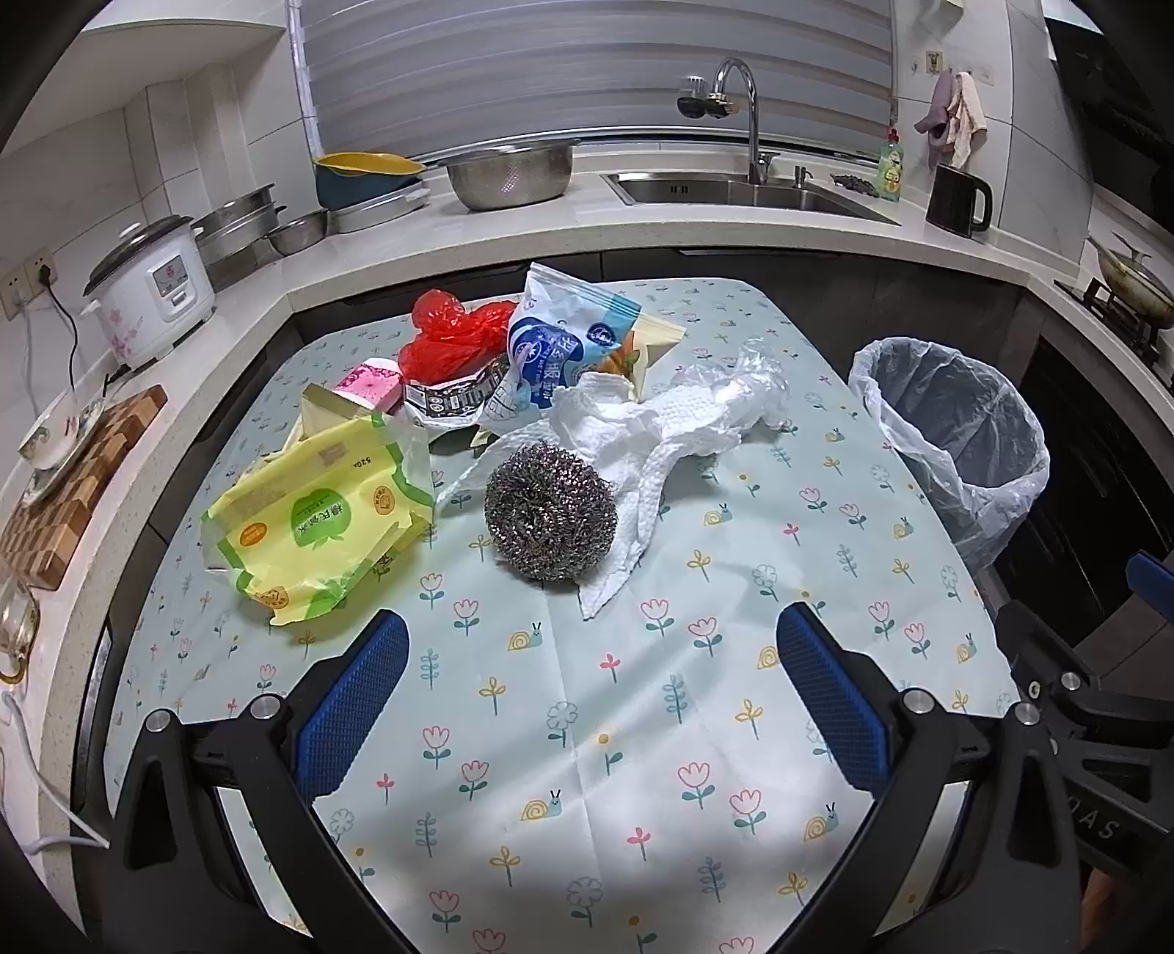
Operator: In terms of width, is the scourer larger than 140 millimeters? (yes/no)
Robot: no
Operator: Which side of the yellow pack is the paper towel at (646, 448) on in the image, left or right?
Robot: right
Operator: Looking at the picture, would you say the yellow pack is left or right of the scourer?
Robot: left
